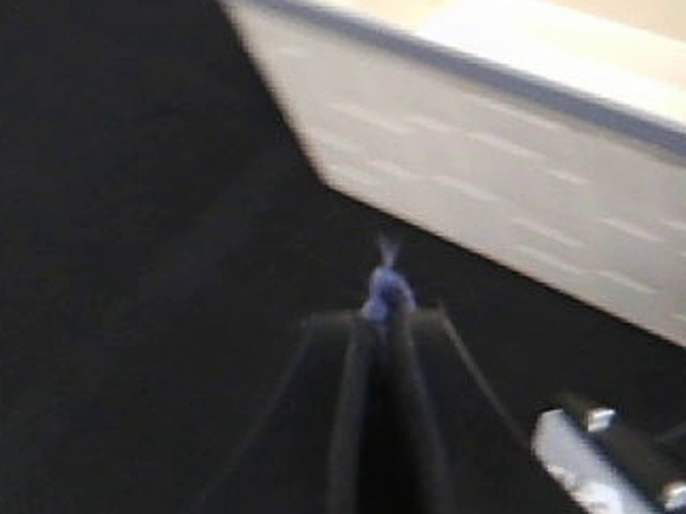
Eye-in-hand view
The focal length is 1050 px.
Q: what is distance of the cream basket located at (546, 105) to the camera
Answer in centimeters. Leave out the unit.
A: 46.7
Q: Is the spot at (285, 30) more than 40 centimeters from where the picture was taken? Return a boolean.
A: true
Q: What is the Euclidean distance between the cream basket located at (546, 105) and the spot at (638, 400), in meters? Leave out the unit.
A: 0.199
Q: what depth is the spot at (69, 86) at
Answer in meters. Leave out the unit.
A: 0.839
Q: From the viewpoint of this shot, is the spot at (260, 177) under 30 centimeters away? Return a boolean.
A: false
